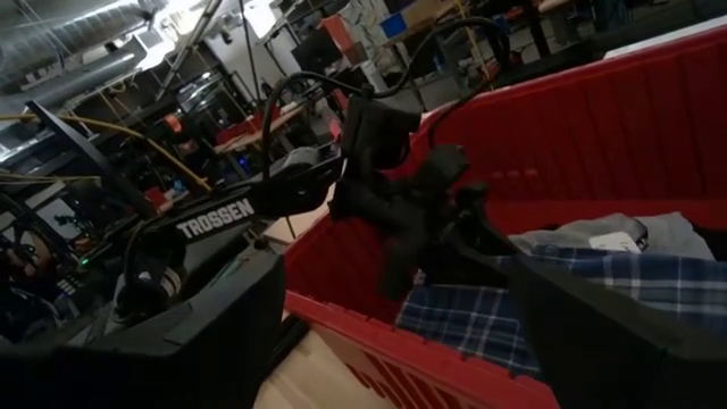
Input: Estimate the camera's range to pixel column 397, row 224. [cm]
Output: Approximately 36.0 cm.
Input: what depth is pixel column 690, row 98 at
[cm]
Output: 39.7 cm, roughly.
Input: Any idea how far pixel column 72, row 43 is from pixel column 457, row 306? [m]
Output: I'd say 4.460 m.
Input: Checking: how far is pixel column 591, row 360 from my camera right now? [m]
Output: That's 0.077 m.
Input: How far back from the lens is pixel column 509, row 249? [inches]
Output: Pixel column 509, row 249 sits about 14.0 in away.
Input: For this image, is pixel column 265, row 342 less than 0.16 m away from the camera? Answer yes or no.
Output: Yes
